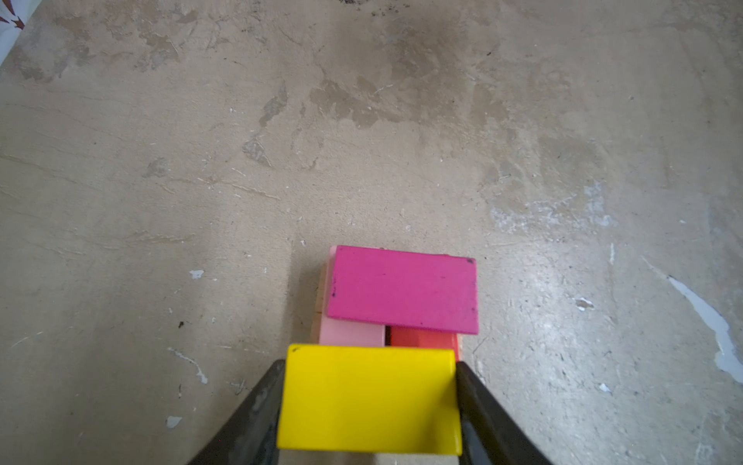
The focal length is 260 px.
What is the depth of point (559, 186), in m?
0.169
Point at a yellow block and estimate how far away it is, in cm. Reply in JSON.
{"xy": [367, 399], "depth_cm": 8.5}
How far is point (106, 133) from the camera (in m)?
0.201
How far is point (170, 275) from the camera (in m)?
0.160
